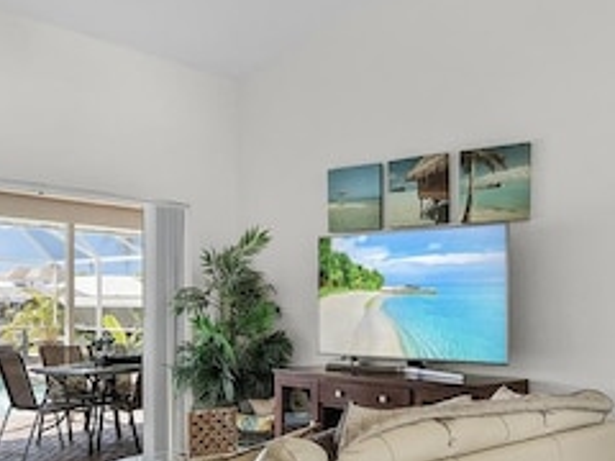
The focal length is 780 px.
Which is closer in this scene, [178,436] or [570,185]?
[570,185]

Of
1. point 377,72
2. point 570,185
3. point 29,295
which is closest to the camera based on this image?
point 570,185

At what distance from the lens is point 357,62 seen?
227 inches

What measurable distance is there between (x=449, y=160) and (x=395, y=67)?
0.82m

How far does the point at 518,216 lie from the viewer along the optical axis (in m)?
4.79

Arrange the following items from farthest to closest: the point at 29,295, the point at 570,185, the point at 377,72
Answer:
the point at 29,295
the point at 377,72
the point at 570,185

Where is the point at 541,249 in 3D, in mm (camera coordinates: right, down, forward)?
(1375, 130, 4697)

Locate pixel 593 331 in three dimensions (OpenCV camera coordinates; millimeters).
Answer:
(1609, 584, 4454)

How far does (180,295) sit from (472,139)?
2471mm

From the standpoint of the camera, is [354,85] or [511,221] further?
[354,85]

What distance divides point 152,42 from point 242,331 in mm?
2210

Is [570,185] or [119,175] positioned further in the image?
[119,175]

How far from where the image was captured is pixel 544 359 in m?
4.63

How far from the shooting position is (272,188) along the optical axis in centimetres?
627

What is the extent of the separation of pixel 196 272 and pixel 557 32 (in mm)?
3128

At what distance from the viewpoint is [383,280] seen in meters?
5.10

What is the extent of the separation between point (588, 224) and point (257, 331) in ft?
8.42

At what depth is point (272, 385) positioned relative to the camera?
5.87 m

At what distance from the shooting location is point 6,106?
200 inches

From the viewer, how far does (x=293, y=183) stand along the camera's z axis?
20.0ft

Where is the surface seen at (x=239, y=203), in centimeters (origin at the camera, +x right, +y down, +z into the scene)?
(-57, -20, 651)

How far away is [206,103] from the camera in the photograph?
6410 millimetres

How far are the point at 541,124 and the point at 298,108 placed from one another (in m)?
2.01
